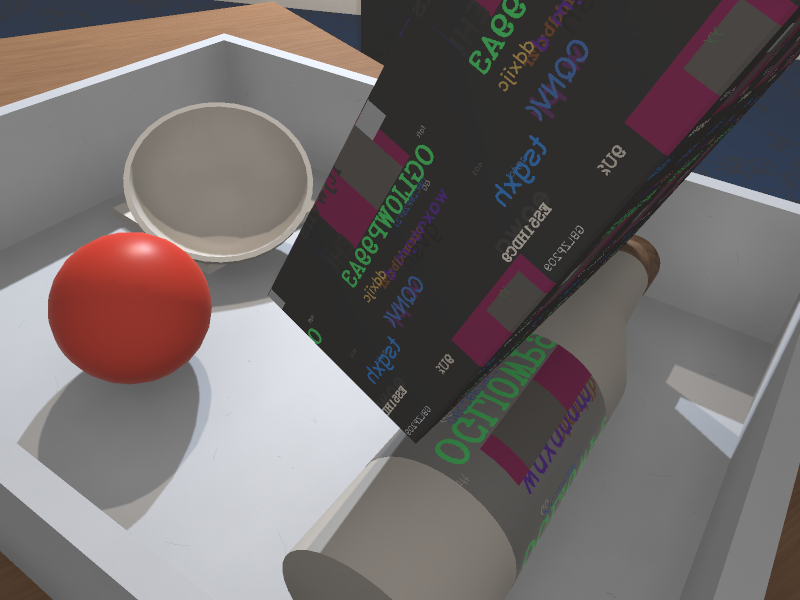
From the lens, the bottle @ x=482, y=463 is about 0.208 m away.
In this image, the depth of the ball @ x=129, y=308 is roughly 0.267 m.
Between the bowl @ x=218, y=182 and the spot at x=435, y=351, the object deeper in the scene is the bowl @ x=218, y=182.
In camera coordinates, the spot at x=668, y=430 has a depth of 0.299 m.
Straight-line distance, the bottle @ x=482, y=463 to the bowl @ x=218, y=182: 0.260 m.
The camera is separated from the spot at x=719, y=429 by 0.300 m.
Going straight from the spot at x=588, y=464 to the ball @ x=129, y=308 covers 0.197 m.
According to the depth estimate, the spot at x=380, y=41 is 1.857 m from the camera.
